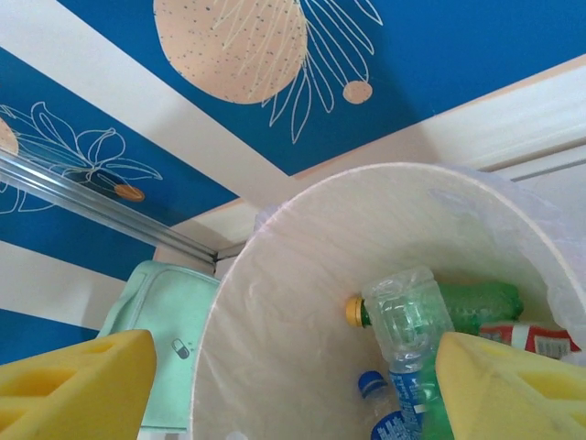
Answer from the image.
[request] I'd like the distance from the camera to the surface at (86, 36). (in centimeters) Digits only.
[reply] 40.8
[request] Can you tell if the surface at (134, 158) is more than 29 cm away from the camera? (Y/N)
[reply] Y.
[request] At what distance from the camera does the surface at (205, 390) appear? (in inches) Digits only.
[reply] 11.0
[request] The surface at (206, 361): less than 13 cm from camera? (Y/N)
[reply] N.
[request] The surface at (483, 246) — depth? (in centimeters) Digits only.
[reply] 26.7
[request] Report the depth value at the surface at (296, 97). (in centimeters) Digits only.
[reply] 45.4
